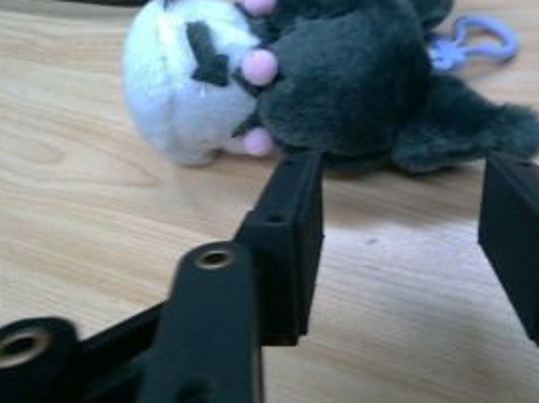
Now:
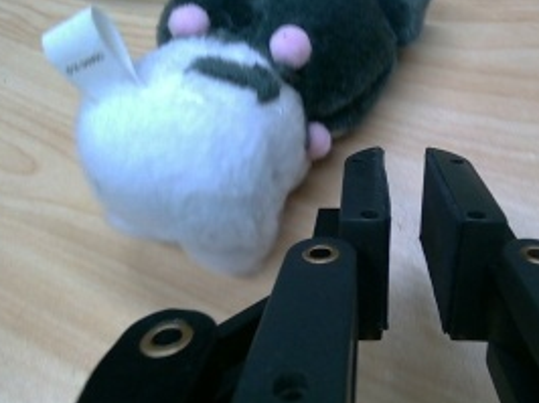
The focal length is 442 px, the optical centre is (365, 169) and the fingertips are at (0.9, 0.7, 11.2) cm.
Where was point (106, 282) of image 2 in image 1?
[134, 233]
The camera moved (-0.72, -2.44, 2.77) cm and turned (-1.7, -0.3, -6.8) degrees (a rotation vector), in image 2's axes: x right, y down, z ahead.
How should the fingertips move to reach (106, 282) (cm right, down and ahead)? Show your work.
Same point in image 1: (134, 233)
Lens distortion: small
Corrected for the turn = (134, 233) rotated by (1.7, 0.3, 6.8) degrees = (132, 192)
Disparity in y = 192 - 282 = -90 px
Pixels from centre = 192 - 169 = 23 px
Depth = (focal length × move down - pixels from centre × move ahead) / disparity = (442 × (-2.44) - 23 × 2.77) / (-90) = (-1078.48 - 63.71) / (-90) = -1142.19 / (-90) = 12.7 cm
Right of the camera = (x - centre x) × depth / focal length = (106 - 365) × 12.7 / 442 = -7.4 cm
Down from the camera = (y - centre y) × depth / focal length = (282 - 169) × 12.7 / 442 = 3.2 cm
From the fingertips = (right, down, depth) - fingertips = (-7.4, 3.2, 12.7) - (0.9, 0.7, 11.2) = (-8.3, 2.5, 1.5) cm
Would closing now pinch that exact spot? no
